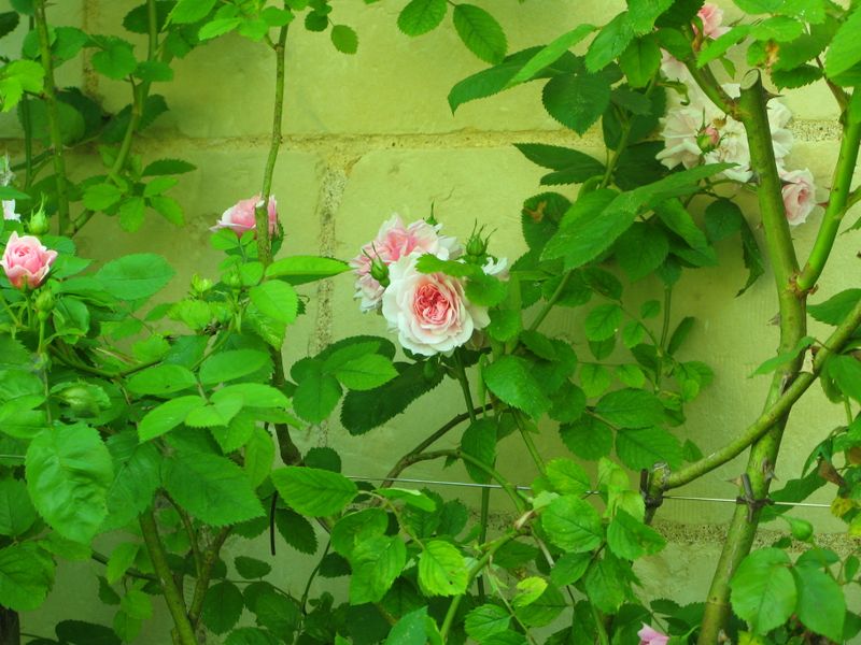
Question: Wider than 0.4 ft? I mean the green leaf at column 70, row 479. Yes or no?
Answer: no

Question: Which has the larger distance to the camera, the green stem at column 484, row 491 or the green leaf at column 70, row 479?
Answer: the green stem

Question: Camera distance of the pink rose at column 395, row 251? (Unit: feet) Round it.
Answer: 4 ft

